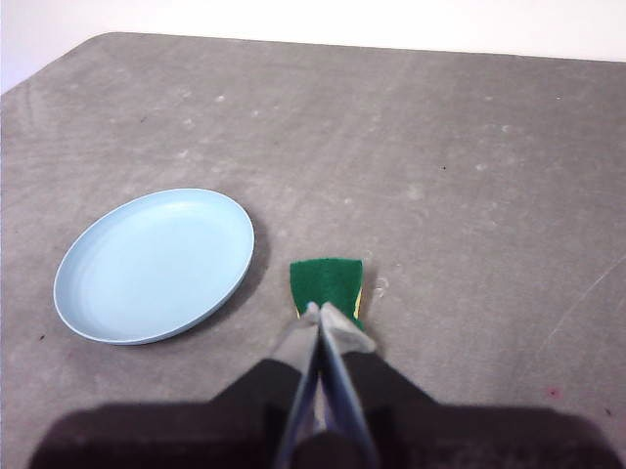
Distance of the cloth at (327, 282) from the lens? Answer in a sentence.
It's about 386 mm away.
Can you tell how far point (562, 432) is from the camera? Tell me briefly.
About 54 mm from the camera.
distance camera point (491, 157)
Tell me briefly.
About 522 mm.
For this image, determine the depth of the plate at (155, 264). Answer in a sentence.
It's roughly 469 mm from the lens.
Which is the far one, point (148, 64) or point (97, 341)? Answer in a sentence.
Point (148, 64), it's more distant.
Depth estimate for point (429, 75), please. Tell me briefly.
665 mm from the camera.
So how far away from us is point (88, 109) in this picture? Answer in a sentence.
It's 725 mm away.
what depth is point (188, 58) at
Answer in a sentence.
Point (188, 58) sits about 816 mm away.
